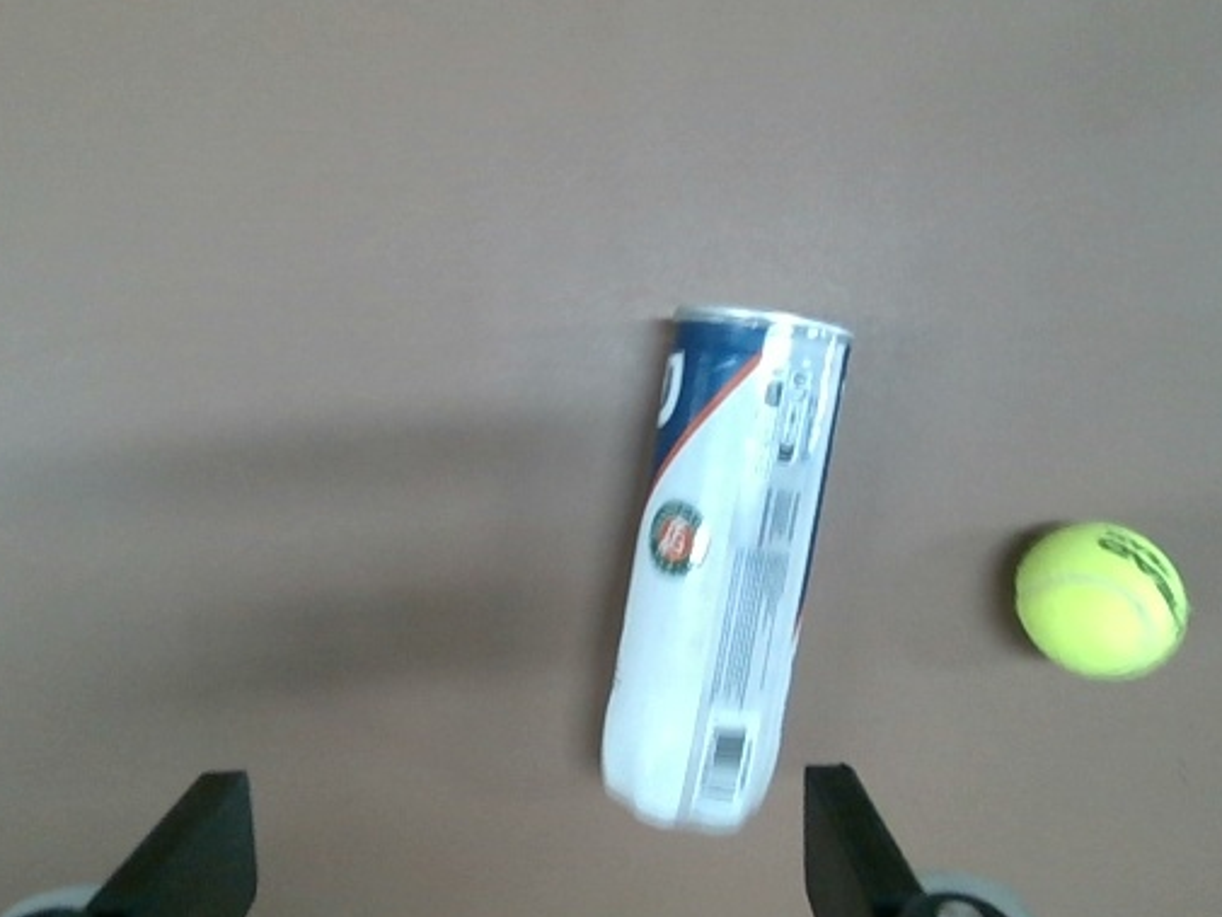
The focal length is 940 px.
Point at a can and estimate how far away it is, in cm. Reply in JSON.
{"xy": [756, 378], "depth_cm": 36.2}
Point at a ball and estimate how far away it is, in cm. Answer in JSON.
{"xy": [1099, 593], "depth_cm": 39.0}
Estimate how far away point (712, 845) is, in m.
0.45
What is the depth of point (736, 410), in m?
0.36
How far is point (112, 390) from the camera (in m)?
0.42
